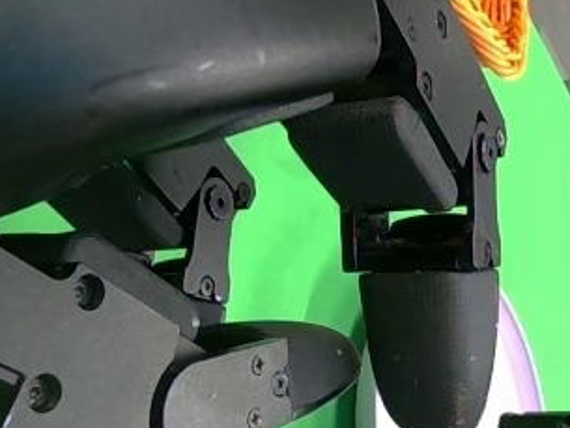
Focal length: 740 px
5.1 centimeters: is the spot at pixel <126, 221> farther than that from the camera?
Yes

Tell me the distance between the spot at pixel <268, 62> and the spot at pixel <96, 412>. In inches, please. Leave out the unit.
1.8

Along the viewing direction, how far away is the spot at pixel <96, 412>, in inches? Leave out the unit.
3.5

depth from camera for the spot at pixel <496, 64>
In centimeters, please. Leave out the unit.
34.9

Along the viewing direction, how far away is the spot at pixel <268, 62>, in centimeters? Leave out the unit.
7.6

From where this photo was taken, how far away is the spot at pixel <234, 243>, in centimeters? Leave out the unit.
30.5

